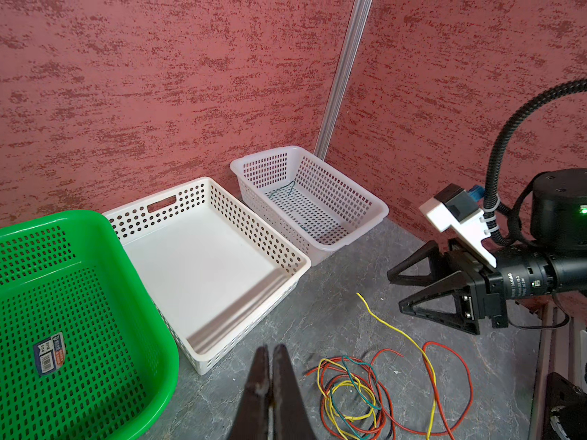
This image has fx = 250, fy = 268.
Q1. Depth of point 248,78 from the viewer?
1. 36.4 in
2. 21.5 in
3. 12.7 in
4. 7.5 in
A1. 2

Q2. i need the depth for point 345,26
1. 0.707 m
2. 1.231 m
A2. 1

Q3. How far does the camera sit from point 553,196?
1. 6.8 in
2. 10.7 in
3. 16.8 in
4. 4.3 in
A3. 2

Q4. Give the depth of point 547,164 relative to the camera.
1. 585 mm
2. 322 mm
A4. 1

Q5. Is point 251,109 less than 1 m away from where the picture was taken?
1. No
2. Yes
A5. 2

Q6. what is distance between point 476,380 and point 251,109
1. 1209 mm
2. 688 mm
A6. 2

